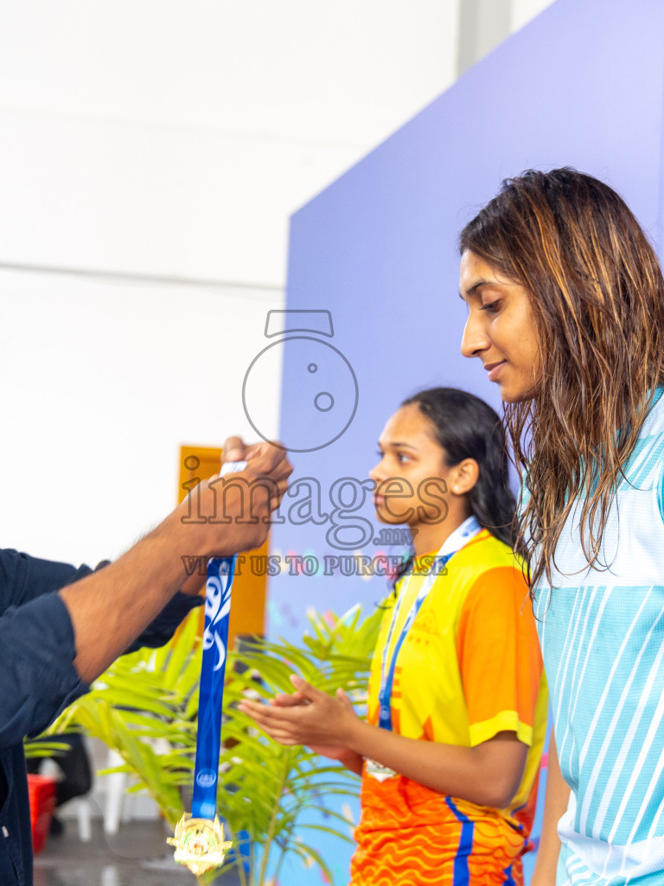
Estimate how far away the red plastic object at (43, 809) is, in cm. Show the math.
Edge pixels: (37, 774), (37, 853)
True size ≈ 38.2 cm
Apparent size = 853 − 774 = 79 px
Focal length ≈ 1080 px
Depth = focal length × true size ÷ apparent size = 1080 × 38.2 ÷ 79 = 522.2 cm
